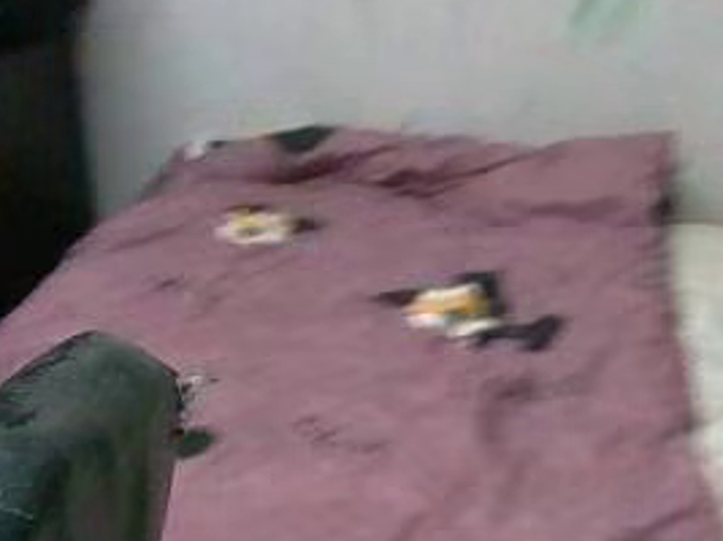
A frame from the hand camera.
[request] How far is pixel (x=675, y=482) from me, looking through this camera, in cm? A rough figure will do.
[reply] In this image, the depth of pixel (x=675, y=482) is roughly 76 cm.
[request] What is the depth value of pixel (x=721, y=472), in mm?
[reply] Pixel (x=721, y=472) is at a depth of 815 mm.
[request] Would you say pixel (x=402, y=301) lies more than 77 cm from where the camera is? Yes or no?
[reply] Yes
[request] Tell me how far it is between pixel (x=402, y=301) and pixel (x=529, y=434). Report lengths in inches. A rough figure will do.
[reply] The direct distance between pixel (x=402, y=301) and pixel (x=529, y=434) works out to 10 in.
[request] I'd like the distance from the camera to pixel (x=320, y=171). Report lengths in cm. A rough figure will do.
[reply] Pixel (x=320, y=171) is at a depth of 135 cm.
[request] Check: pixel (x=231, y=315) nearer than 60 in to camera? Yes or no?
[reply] Yes
